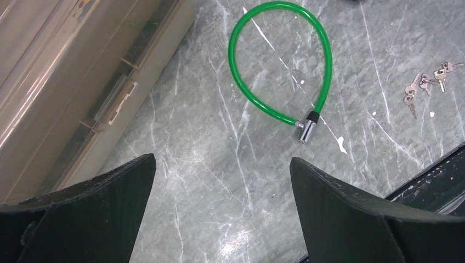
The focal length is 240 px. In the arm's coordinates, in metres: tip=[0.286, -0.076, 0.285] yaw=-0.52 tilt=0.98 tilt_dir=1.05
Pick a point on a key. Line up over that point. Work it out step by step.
Key: at (409, 99)
Where the gripper would land: (228, 157)
Gap right in the image ~ 0.330 m
Gap up in the image ~ 0.110 m
Image right, in the arm's axes = (cos(yaw), sin(yaw)) = (cos(-0.52), sin(-0.52)) = (0.868, -0.497)
Image up, in the arm's axes = (-sin(yaw), cos(yaw)) = (0.497, 0.868)
Move = gap right * image right + gap up * image up = 0.330 * (0.868, -0.497) + 0.110 * (0.497, 0.868) = (0.341, -0.069) m
New position = tip + move = (0.286, -0.076) + (0.341, -0.069) = (0.627, -0.145) m
Length of the move = sqrt(0.341**2 + (-0.069)**2) = 0.348 m
Lined up before moving (within 0.02 m)? 0.348 >= 0.02, so no
